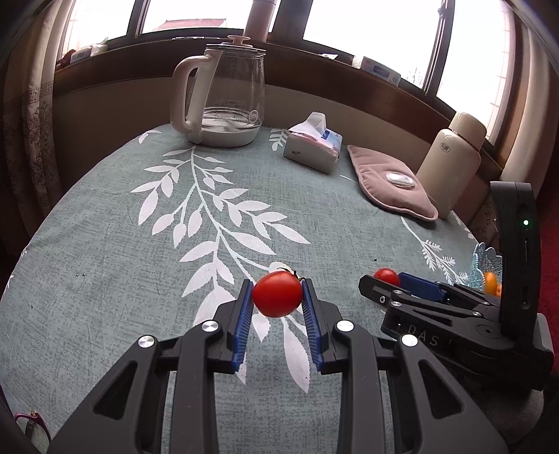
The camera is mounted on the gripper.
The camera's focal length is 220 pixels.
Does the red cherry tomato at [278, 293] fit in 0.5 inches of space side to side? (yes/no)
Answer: no
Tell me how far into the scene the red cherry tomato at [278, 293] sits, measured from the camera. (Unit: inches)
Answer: I'd say 4.2 inches.
